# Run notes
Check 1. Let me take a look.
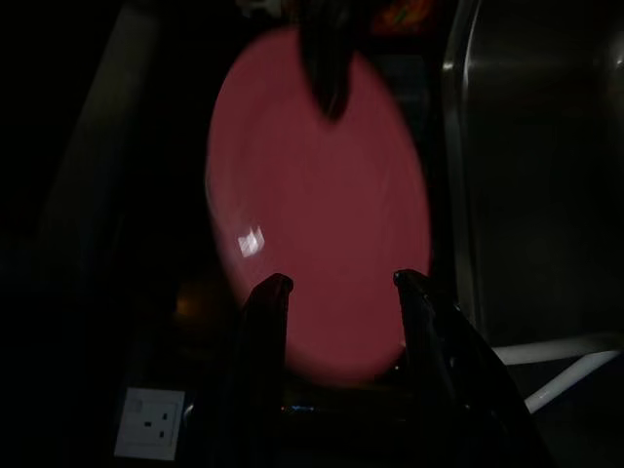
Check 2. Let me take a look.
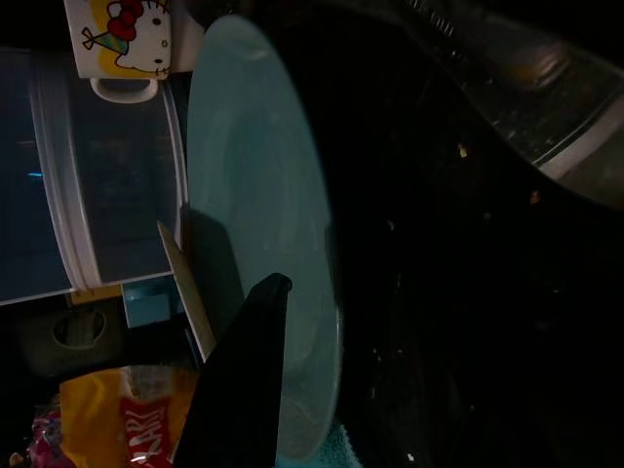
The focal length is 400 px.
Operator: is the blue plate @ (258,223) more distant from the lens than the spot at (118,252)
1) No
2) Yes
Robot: 1
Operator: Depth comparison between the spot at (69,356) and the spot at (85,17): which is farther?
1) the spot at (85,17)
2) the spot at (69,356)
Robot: 2
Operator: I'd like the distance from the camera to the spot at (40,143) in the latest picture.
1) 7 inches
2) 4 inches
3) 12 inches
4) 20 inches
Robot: 3
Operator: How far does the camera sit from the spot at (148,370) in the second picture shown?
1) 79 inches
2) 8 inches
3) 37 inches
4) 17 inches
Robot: 4
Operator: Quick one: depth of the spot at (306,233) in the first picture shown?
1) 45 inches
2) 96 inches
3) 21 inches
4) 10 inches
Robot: 4
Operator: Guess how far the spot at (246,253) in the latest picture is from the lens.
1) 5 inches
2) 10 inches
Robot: 2
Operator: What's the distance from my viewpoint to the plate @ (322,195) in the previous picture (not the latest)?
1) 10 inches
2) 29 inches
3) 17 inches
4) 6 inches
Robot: 1
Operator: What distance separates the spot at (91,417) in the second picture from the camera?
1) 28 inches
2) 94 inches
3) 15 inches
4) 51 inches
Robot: 3
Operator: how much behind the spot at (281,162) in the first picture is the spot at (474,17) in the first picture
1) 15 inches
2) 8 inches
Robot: 2
